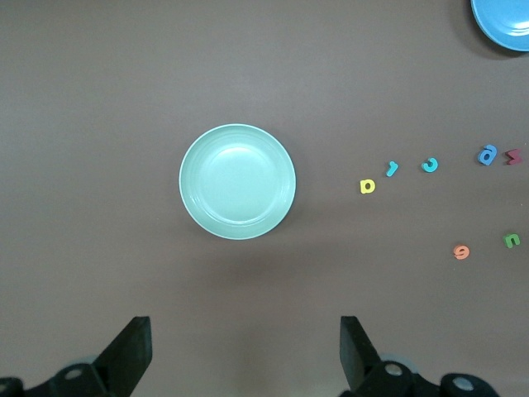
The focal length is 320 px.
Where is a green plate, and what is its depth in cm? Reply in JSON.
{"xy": [237, 181], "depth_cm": 56.1}
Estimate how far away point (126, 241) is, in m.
0.588
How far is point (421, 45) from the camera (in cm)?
53.0
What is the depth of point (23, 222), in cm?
58.1
